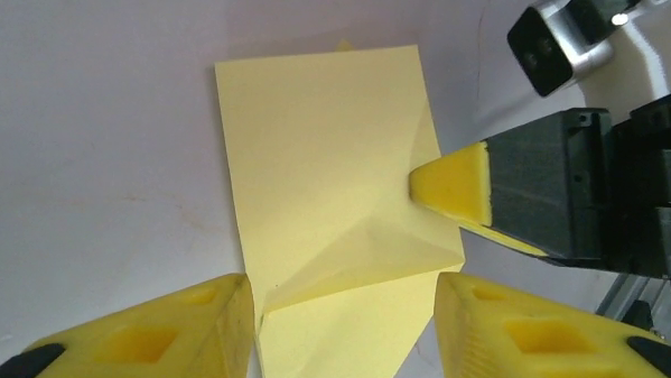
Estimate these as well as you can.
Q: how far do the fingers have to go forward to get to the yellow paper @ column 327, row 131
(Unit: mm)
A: 105 mm
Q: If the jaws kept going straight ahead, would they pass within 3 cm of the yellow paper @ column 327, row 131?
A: yep
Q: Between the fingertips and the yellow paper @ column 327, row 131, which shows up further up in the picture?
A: the yellow paper @ column 327, row 131
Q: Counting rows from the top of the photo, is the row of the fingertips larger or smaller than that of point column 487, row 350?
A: smaller
